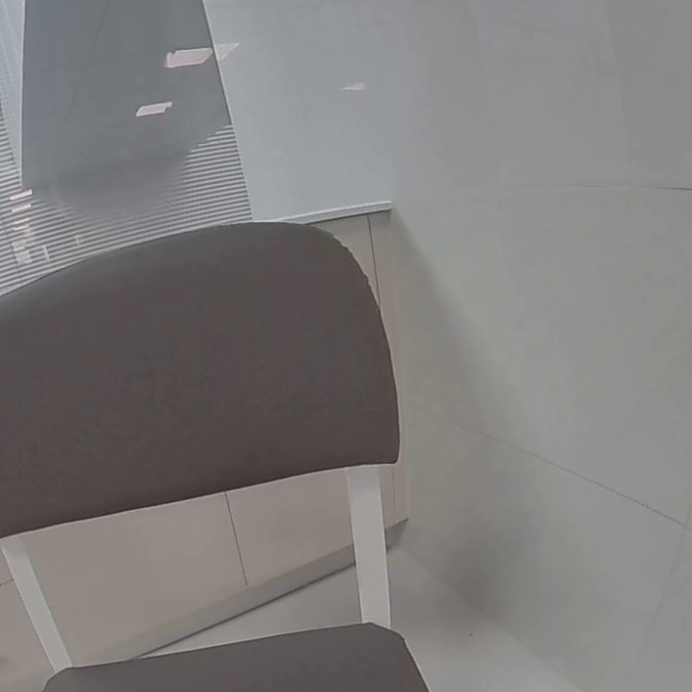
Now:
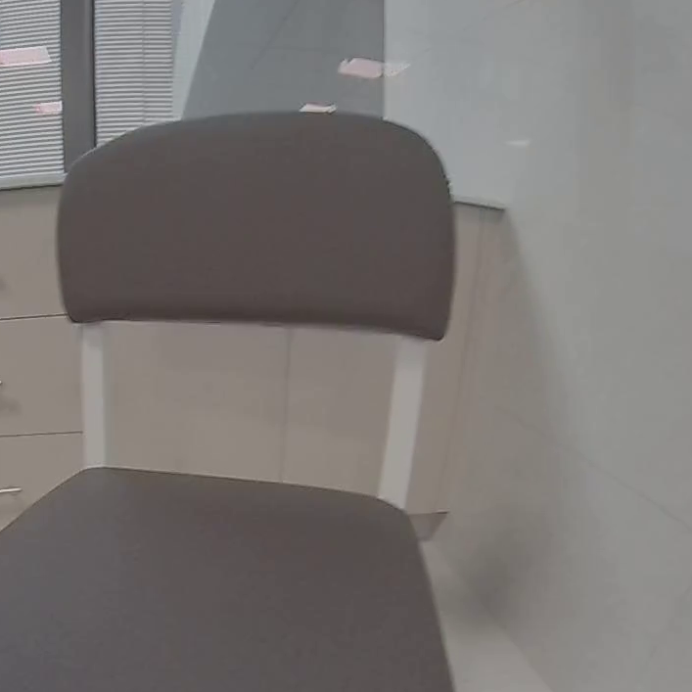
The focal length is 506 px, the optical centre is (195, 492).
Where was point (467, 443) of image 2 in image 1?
[410, 452]
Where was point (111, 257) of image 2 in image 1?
[4, 467]
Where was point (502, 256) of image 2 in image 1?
[400, 259]
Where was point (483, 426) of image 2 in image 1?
[422, 434]
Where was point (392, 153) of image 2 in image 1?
[295, 268]
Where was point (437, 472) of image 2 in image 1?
[388, 487]
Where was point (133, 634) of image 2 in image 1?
out of view
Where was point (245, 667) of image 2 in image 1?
out of view
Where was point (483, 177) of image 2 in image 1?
[357, 180]
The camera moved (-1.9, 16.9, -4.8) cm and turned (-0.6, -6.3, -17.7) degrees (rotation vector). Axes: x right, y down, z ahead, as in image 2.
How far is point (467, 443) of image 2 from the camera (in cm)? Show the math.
In image 1: (410, 452)
Lens distortion: too large to triangulate
Depth ~ 101.7 cm
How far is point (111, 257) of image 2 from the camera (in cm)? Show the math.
In image 1: (4, 467)
Lens distortion: too large to triangulate
Depth ~ 47.6 cm
